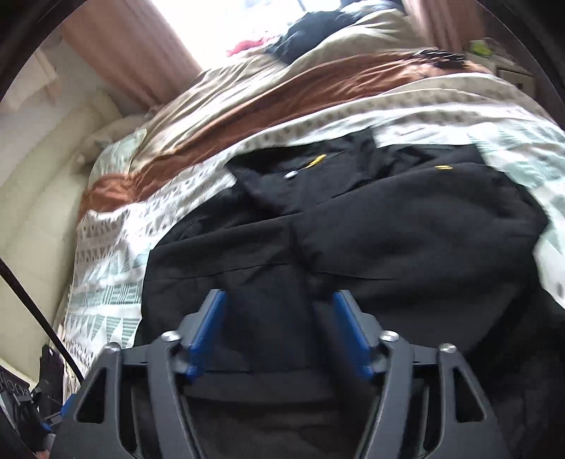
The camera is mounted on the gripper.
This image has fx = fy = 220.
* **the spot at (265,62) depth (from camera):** 81.1 centimetres
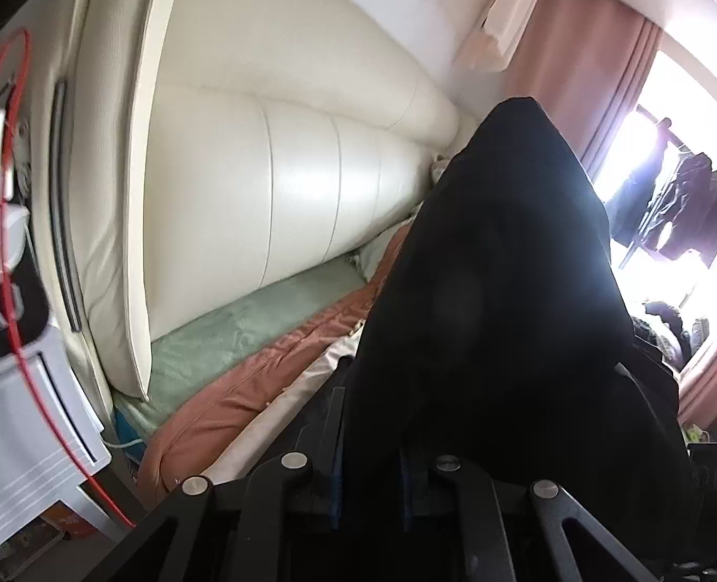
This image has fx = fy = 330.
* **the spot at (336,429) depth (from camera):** 8.5 centimetres
